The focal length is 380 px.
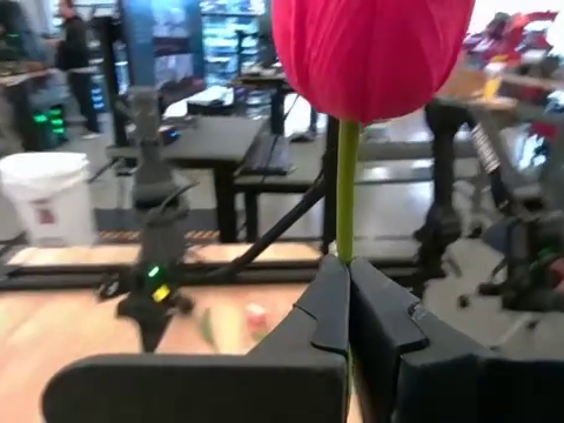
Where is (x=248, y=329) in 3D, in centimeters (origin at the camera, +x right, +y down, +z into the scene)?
(-6.4, 23.2, 75.3)

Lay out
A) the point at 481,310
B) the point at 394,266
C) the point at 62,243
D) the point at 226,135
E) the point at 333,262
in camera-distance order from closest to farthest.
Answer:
1. the point at 333,262
2. the point at 394,266
3. the point at 226,135
4. the point at 481,310
5. the point at 62,243

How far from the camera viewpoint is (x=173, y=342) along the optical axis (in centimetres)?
71.7

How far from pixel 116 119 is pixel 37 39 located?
4235 millimetres

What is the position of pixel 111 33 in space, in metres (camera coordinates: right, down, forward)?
(-0.478, -0.500, 1.103)

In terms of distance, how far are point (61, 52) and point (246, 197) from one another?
13.918 feet

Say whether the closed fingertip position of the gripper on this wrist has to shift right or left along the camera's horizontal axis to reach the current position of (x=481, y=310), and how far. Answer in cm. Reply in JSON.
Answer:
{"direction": "right", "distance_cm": 109.9}

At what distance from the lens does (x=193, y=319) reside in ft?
2.548

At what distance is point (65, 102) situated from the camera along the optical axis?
4.562m

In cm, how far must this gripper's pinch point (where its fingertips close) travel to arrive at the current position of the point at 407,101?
5.2

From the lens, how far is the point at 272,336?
64 millimetres

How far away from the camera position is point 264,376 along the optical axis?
0.034 metres

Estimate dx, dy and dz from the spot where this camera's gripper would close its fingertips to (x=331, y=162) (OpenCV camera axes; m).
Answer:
(0.078, -0.113, 0.616)

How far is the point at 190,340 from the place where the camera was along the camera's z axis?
0.724m

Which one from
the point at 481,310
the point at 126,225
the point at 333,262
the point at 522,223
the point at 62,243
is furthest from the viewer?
the point at 126,225

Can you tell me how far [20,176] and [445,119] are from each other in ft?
8.003

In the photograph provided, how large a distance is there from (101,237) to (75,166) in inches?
23.46

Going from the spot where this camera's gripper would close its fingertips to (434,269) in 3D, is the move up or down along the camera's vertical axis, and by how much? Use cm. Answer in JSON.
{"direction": "down", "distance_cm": 11.3}

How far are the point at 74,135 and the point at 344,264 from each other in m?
5.433

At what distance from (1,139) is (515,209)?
556.1 centimetres

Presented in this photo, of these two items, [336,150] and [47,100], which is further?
[47,100]

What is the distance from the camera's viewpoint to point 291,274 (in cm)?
89.9

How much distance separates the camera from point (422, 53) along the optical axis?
0.257 feet

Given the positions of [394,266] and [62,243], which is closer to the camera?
[394,266]

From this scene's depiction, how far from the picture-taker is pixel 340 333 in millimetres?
64

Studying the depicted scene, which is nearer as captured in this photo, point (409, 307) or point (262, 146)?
point (409, 307)

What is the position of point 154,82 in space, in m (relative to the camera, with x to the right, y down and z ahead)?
(-0.403, -0.410, 1.243)
